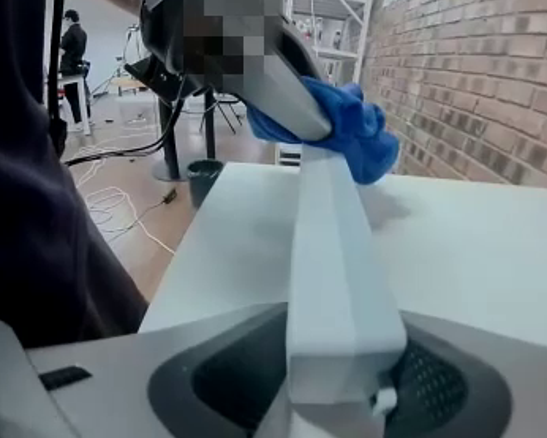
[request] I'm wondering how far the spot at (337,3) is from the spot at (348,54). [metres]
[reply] about 0.47 m
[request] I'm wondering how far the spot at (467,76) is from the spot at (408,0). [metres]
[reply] about 0.69 m
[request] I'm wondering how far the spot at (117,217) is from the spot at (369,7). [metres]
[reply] about 2.21 m
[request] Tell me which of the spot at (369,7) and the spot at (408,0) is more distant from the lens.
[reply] the spot at (369,7)
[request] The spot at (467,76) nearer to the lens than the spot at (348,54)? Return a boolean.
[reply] true
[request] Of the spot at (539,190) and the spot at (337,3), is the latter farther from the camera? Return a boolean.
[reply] true
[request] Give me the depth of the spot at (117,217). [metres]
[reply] about 1.43 m
